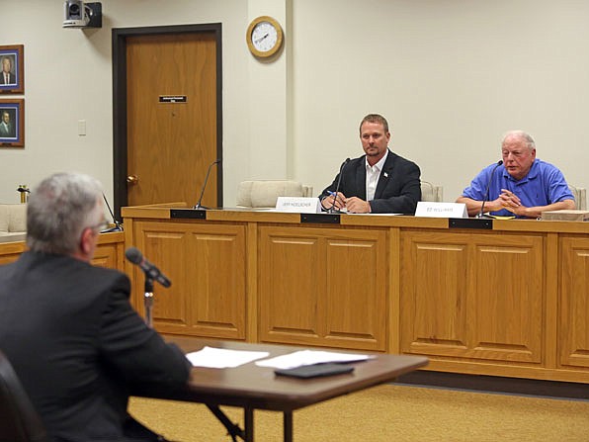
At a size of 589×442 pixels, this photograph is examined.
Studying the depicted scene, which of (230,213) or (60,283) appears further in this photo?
(230,213)

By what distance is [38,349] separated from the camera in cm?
240

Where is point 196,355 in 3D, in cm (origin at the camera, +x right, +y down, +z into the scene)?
(-28, 39, 295)

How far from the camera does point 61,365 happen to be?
94.0 inches

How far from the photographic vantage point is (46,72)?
9.35 metres

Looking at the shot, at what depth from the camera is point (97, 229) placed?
2541 mm

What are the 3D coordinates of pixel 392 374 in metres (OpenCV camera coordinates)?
(0.26, 0.40, 2.68)

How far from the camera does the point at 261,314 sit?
5819 millimetres

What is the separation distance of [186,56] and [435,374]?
14.3 ft

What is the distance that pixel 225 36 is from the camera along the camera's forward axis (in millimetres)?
8603

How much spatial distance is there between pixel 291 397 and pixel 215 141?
21.4 ft

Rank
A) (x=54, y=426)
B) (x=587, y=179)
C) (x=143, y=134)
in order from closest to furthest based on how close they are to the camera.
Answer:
1. (x=54, y=426)
2. (x=587, y=179)
3. (x=143, y=134)

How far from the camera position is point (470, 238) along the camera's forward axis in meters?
5.37

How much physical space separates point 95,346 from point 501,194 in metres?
4.02

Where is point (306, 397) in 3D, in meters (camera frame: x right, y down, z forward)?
(0.03, 0.41, 2.41)

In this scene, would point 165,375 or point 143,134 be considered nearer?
point 165,375

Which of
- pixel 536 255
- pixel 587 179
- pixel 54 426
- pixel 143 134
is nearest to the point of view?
pixel 54 426

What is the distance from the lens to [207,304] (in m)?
5.95

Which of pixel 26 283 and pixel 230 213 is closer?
pixel 26 283

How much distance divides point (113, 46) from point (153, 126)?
2.55ft

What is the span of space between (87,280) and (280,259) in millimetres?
3364

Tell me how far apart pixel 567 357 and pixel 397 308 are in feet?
2.99

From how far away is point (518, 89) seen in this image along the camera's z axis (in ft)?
25.4
